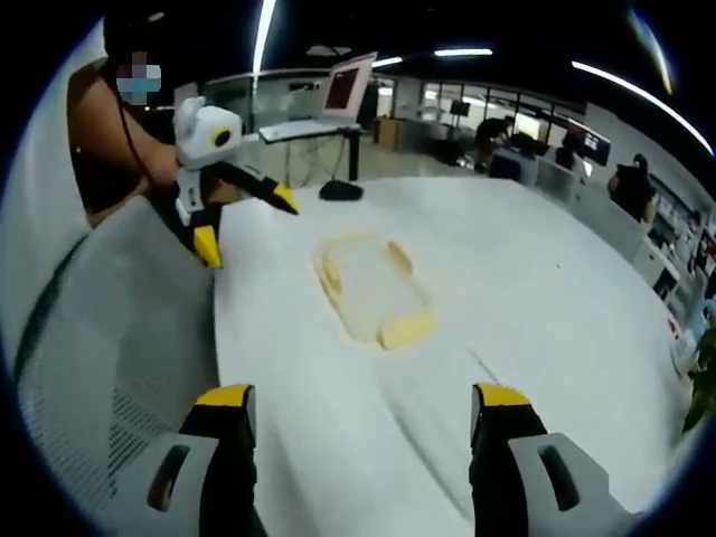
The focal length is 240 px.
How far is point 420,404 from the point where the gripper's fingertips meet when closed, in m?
0.095

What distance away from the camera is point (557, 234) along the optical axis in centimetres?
49.9

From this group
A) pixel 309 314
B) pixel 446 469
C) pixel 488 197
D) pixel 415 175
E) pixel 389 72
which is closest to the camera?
pixel 446 469

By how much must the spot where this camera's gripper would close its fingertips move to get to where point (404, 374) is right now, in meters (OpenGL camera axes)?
(0.030, -0.040, -0.083)

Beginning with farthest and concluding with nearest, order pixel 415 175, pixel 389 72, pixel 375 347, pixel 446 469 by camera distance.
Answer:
1. pixel 389 72
2. pixel 415 175
3. pixel 375 347
4. pixel 446 469

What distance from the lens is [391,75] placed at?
13.126ft

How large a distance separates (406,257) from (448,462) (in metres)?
0.237

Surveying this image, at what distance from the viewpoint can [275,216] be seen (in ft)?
1.449

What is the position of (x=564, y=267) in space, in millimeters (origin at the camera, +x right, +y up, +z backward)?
(437, 15, -371)

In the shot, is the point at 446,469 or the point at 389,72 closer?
the point at 446,469

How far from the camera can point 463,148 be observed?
3.936 metres

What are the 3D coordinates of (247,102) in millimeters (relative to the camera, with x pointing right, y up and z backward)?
(-2508, 3823, -3766)

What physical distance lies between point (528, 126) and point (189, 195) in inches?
227.07

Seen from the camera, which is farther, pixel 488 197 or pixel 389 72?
pixel 389 72

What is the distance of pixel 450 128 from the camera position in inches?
156.26

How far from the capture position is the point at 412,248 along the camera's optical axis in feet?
1.232

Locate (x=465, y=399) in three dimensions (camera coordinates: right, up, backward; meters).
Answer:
(0.100, -0.119, -0.188)

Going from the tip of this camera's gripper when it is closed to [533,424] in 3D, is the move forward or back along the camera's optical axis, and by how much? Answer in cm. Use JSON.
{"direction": "back", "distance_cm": 7.3}

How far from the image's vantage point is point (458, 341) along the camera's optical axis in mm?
241

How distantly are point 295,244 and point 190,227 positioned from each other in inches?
7.22

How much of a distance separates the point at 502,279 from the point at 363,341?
0.817ft

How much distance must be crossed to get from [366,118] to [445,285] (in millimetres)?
5494

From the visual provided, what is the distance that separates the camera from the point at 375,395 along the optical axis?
194 millimetres

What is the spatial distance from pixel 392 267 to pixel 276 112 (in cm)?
553.0

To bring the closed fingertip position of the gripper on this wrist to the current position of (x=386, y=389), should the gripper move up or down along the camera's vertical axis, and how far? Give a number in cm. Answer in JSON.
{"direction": "down", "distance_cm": 5.0}

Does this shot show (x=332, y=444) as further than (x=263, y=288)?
No

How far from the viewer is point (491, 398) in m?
0.077
